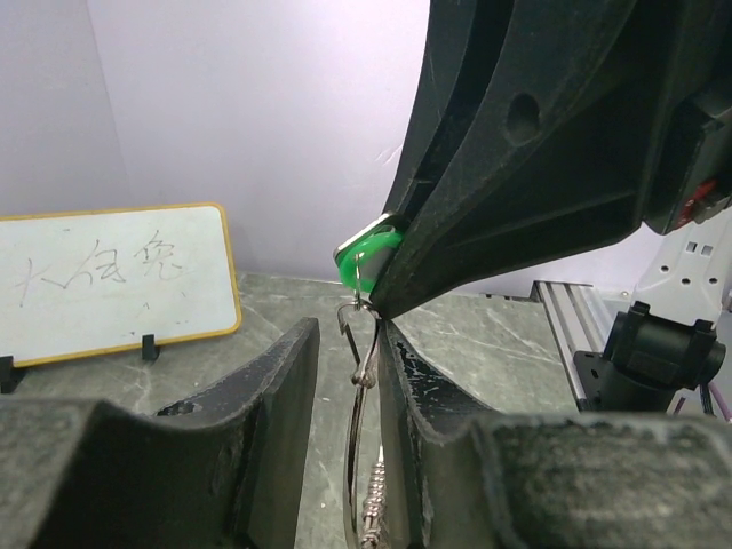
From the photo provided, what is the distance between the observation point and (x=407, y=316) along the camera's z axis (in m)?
0.649

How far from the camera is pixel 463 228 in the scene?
0.118m

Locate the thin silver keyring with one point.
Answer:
(363, 378)

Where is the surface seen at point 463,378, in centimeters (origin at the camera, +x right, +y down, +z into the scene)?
(11.8, 12.0, 53.7)

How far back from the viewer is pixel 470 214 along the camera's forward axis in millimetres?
115

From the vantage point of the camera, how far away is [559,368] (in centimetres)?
55.3

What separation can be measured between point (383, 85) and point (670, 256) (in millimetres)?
435

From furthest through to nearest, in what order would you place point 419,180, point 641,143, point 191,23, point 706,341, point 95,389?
point 191,23, point 95,389, point 706,341, point 419,180, point 641,143

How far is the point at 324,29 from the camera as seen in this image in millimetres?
617

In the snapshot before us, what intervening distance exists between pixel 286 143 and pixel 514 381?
480mm

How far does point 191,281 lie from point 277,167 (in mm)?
241

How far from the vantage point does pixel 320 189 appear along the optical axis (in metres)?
0.727

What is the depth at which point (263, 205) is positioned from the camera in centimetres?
75.7

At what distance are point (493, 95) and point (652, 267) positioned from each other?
1.248 ft

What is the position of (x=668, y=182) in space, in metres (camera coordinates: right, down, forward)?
(0.070, -0.022, 0.102)

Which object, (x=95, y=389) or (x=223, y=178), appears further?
(x=223, y=178)

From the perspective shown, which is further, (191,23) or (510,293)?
(510,293)

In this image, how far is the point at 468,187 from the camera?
9.9cm
